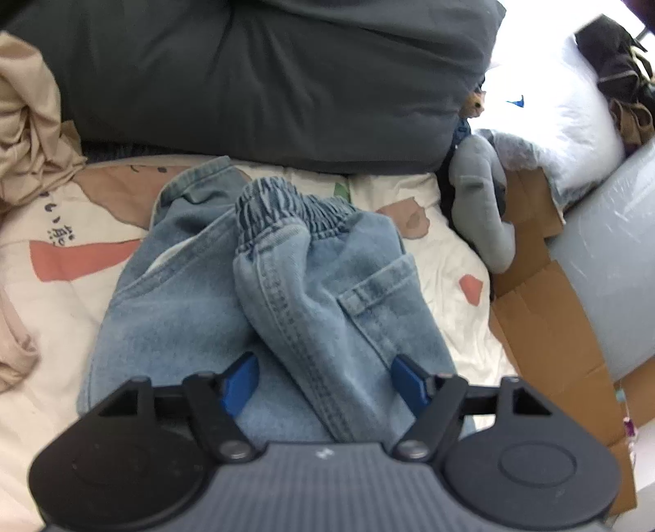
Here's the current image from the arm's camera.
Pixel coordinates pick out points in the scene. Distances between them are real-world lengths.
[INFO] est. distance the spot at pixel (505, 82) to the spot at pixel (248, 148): 81 centimetres
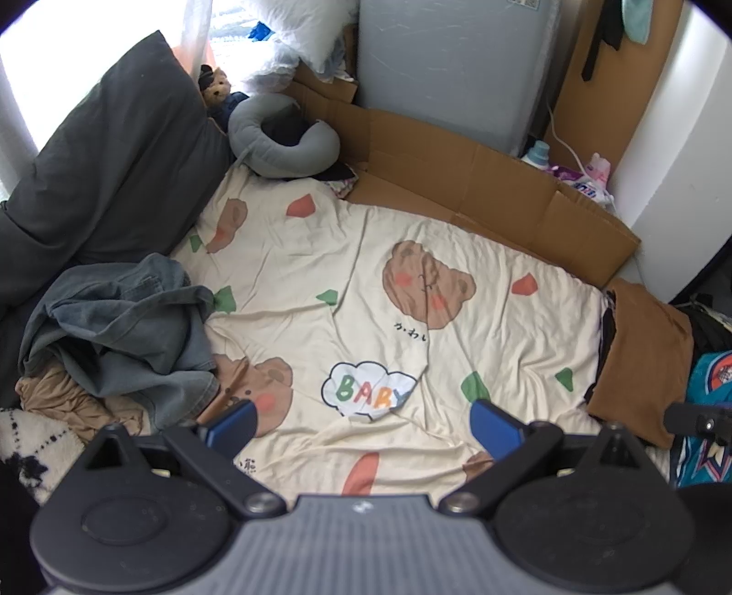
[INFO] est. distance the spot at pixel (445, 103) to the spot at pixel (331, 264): 47 centimetres
